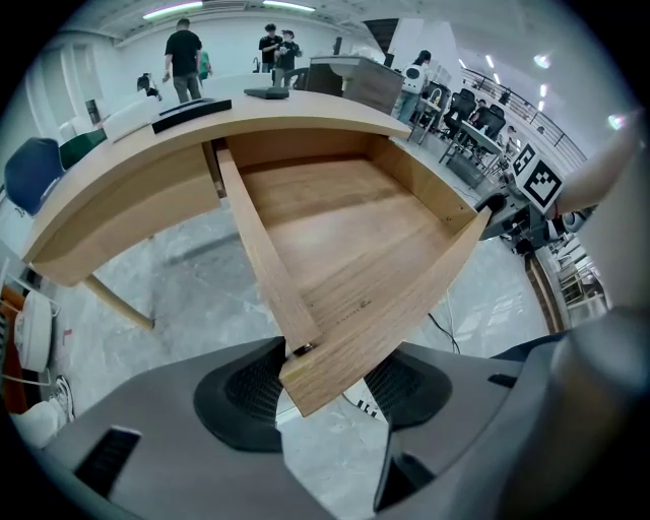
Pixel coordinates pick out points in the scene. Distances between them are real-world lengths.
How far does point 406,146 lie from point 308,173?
8.337 ft

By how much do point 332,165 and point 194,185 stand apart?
0.20 meters

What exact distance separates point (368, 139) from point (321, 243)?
23.5cm

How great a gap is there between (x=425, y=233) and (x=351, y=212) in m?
0.10

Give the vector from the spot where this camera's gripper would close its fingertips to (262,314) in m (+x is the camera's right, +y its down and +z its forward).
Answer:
(-0.196, 0.112, 0.326)

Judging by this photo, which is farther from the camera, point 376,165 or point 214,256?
point 214,256

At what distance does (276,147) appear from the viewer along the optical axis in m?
0.17

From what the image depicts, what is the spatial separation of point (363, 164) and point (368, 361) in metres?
0.28

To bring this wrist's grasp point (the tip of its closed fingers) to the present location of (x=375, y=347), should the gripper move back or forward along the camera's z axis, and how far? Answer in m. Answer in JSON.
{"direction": "back", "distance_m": 0.046}

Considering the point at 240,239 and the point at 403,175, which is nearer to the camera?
the point at 403,175

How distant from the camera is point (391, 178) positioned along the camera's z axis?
0.23m

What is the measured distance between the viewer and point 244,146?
0.15 metres

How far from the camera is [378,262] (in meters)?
0.14

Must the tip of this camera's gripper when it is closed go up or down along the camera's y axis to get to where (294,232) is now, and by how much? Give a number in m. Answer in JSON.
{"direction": "up", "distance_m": 0.081}

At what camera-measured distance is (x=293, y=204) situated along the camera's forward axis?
15.6cm

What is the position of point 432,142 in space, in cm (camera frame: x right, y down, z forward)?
(197.1, -215.4, 200.6)

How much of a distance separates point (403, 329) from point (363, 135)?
30.7 centimetres

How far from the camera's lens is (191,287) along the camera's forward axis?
419 millimetres

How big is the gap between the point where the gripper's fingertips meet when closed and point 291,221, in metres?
0.11

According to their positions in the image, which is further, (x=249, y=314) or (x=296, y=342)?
(x=249, y=314)

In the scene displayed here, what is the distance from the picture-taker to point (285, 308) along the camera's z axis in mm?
73

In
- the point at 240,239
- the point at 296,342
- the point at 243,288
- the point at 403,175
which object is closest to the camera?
the point at 296,342

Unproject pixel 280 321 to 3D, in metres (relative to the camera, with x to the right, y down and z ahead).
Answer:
(-0.021, 0.030, 0.070)

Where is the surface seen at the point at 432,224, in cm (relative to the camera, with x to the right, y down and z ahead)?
(15.3, -5.1, 18.5)

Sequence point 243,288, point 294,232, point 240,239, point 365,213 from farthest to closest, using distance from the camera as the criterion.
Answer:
point 240,239, point 243,288, point 365,213, point 294,232

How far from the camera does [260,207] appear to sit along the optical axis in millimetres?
149

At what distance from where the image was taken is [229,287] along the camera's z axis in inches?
17.79
